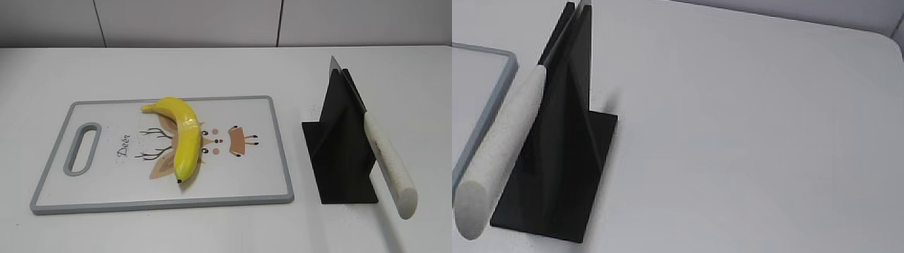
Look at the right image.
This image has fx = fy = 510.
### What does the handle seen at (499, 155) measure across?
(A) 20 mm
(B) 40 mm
(A)

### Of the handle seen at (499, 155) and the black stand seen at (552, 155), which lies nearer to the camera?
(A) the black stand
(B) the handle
(B)

